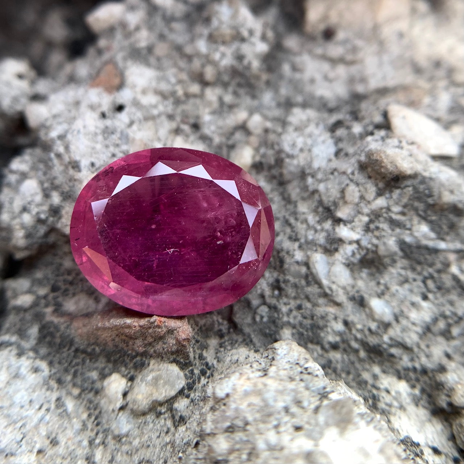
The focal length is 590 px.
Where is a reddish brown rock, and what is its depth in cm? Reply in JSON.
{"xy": [135, 332], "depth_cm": 3.8}
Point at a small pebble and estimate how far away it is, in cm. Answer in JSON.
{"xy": [421, 131], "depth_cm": 4.1}
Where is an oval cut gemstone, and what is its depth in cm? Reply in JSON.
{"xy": [172, 231], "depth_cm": 3.7}
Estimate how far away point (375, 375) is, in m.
0.038
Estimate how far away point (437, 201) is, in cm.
3.9
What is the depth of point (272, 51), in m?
0.047
